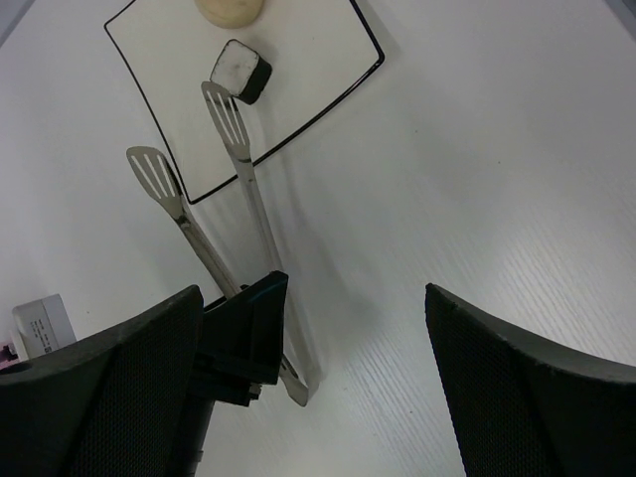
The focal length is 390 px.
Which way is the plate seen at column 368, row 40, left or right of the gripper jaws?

Right.

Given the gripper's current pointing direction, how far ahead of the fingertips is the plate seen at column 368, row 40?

23.8 centimetres.

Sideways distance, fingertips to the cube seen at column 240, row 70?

Left by 6.0 centimetres.

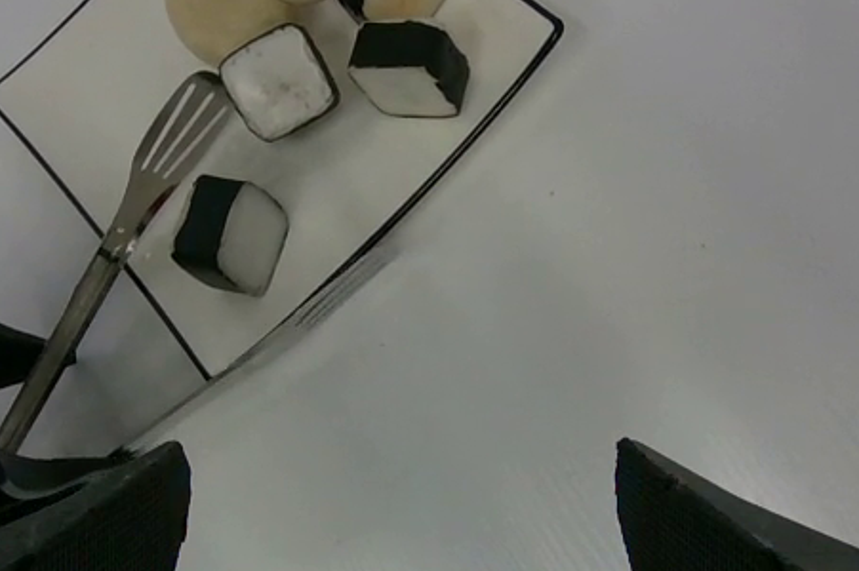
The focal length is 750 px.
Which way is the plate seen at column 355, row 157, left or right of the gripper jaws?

Left.

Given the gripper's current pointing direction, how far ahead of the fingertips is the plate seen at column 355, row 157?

21.3 centimetres.

